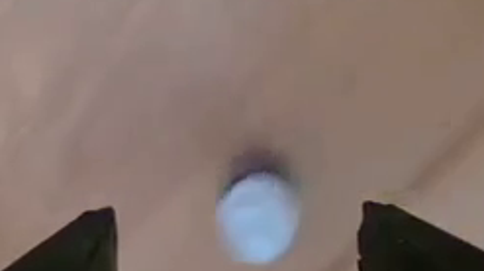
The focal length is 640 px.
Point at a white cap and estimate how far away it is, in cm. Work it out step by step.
Position in the image: (257, 218)
Edges: (251, 175), (268, 262)
Size in the image = √((268 - 251)² + (262 - 175)²) = 89 px
True size ≈ 2.1 cm
Depth = focal length × true size / size in the image = 640 × 2.1 / 89 = 15.1 cm
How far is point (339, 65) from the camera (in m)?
0.18
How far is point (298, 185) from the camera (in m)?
0.18
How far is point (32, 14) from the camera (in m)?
0.19
